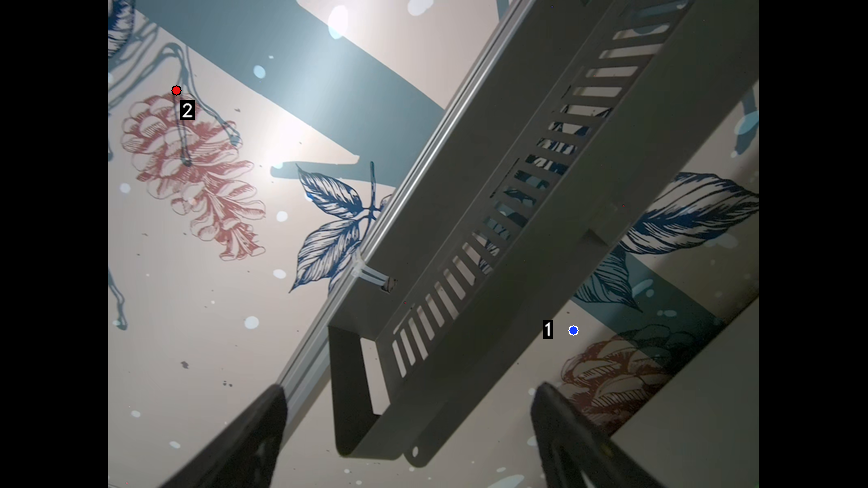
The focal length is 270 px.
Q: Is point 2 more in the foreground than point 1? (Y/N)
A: Y.
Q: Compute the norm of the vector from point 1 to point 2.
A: Straight line: 512mm.
